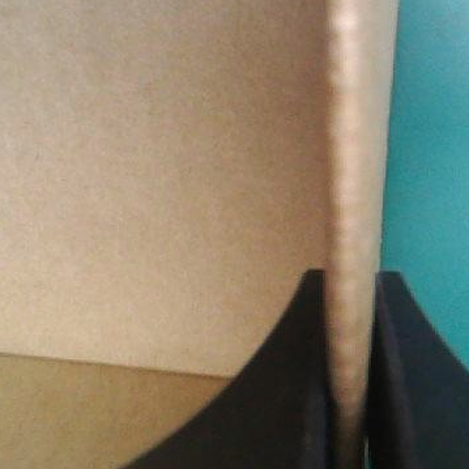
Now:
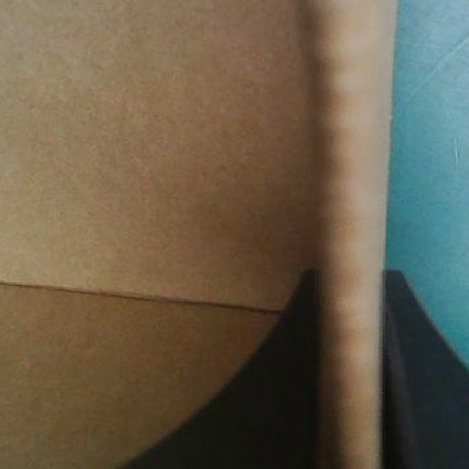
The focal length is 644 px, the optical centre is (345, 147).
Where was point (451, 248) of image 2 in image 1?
out of view
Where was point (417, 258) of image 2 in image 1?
out of view
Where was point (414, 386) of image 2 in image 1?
on the gripper
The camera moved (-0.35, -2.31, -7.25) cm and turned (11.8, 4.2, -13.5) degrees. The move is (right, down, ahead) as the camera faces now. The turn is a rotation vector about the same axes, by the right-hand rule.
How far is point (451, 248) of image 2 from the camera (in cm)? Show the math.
In image 1: out of view, so can't triangulate
Estimated depth ≈ 25.7 cm
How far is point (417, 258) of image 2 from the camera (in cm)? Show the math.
In image 1: out of view, so can't triangulate
Estimated depth ≈ 25.8 cm
